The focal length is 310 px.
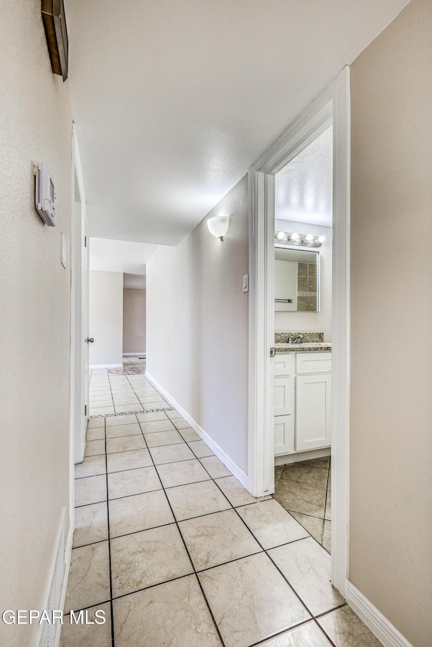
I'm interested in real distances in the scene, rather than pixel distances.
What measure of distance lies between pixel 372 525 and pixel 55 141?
1716mm

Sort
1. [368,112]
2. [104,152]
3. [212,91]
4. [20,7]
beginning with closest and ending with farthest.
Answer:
[20,7], [368,112], [212,91], [104,152]

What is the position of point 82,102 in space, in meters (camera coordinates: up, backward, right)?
(1.03, -1.43, -0.62)

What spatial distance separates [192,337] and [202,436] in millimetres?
980

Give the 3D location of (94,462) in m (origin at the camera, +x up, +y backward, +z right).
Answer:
(-1.10, -2.42, -0.96)

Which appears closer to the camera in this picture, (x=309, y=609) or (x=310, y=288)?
(x=309, y=609)

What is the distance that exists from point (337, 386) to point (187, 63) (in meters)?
1.42

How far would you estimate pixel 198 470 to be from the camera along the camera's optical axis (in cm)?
227

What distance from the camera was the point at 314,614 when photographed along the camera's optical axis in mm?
1155

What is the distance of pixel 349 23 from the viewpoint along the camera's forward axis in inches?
40.8

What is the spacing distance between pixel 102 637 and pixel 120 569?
0.29 meters

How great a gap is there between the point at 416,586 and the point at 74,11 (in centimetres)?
213

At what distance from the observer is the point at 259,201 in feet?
6.38

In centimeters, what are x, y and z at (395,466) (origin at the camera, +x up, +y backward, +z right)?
(-47, -102, 60)

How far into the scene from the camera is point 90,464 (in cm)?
238

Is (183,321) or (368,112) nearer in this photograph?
(368,112)

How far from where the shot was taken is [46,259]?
0.89 meters

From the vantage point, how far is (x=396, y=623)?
100cm

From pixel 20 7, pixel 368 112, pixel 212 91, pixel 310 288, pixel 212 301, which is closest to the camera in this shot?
pixel 20 7

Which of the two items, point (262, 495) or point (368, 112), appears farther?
point (262, 495)

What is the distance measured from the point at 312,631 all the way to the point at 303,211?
288 centimetres

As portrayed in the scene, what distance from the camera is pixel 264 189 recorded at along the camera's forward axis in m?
1.95

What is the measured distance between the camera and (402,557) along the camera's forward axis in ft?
3.24
